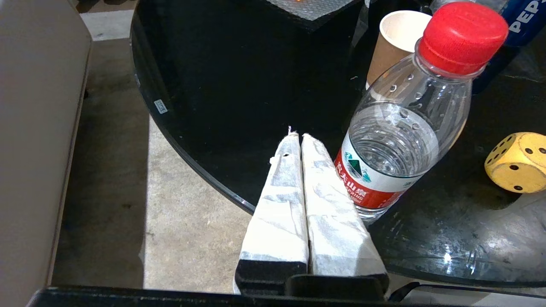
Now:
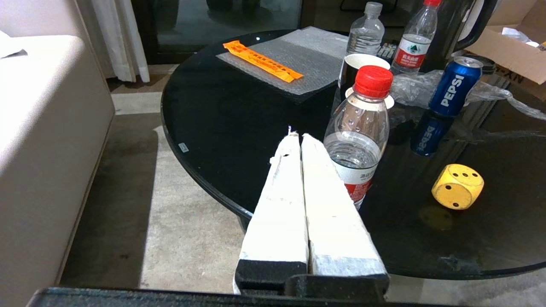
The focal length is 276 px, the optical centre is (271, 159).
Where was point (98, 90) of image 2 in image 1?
[63, 11]
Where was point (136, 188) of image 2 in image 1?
[130, 130]
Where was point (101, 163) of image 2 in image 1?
[90, 102]
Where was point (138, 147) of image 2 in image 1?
[128, 81]
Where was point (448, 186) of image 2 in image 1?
[513, 166]
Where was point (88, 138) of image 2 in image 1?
[61, 80]
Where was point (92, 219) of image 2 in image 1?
[89, 166]
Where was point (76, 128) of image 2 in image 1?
[38, 70]
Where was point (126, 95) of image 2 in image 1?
[107, 14]
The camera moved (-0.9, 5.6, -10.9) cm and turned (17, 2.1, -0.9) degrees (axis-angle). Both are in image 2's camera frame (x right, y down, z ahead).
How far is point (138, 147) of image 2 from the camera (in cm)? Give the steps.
Match in image 1: (128, 81)
Lens distortion: small
With the camera's turn undone = (128, 81) rotated by (-17, -2.1, 0.9) degrees = (121, 162)
Disparity in x = 121 − 138 = -17 px
Pixels from centre = 121 − 271 = -150 px
Depth = (focal length × move right − pixels from centre × move ahead) ÷ disparity = (276 × (-0.9) − (-150) × (-10.9)) ÷ (-17) = (-248.4 − 1635) ÷ (-17) = -1883.4 ÷ (-17) = 110.8 cm
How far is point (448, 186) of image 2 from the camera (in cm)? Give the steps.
Match in image 1: (513, 166)
Lens distortion: small
With the camera's turn undone = (513, 166) rotated by (-17, -2.1, 0.9) degrees = (507, 253)
Disparity in y = 253 − 186 = 67 px
Pixels from centre = 253 − 159 = 94 px
Depth = (focal length × move down − pixels from centre × move ahead) ÷ disparity = (276 × 5.6 − 94 × (-10.9)) ÷ 67 = (1545.6 − (-1024.6)) ÷ 67 = 2570.2 ÷ 67 = 38.4 cm
